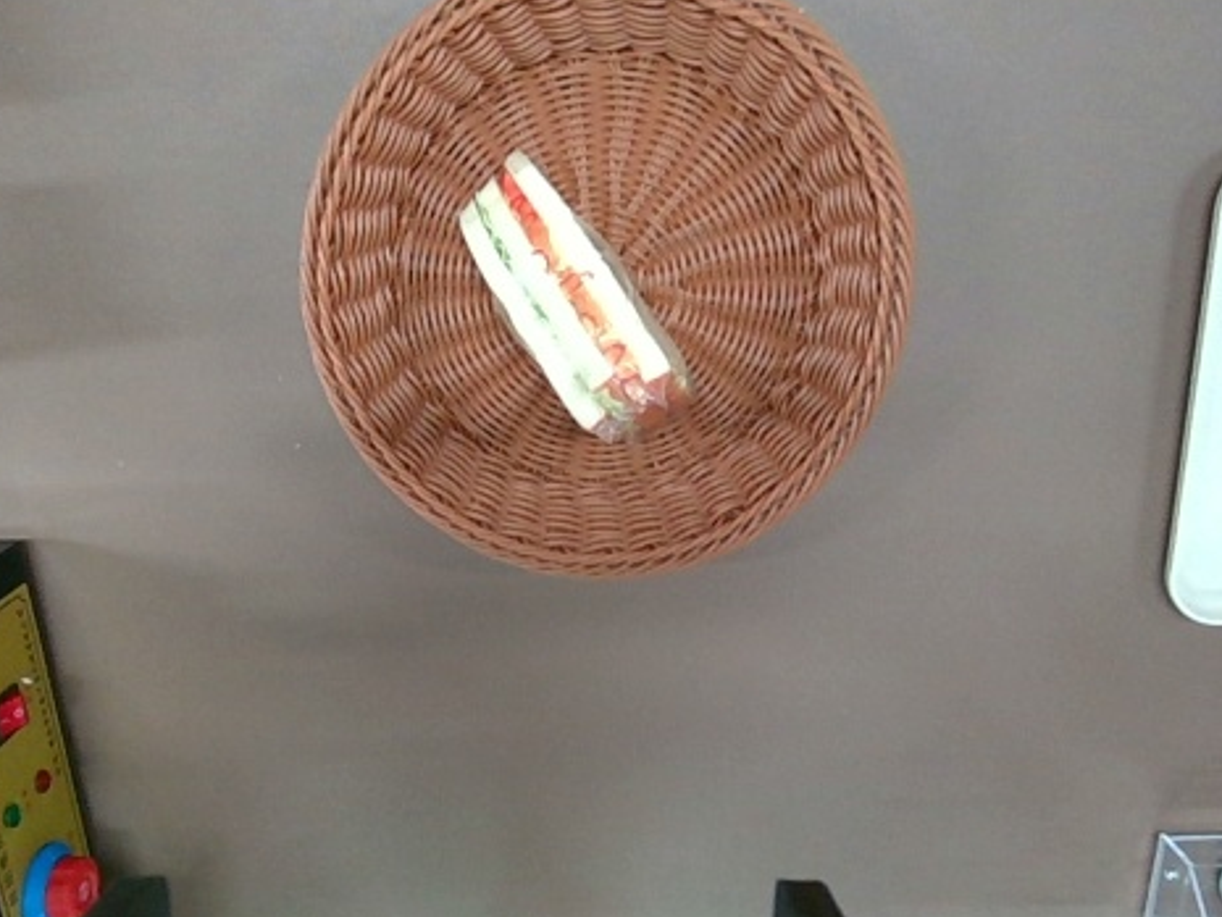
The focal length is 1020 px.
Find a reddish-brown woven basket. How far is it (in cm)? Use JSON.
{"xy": [692, 114], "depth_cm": 49.8}
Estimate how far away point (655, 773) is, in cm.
64.9
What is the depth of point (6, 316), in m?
0.56
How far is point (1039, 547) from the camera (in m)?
0.59
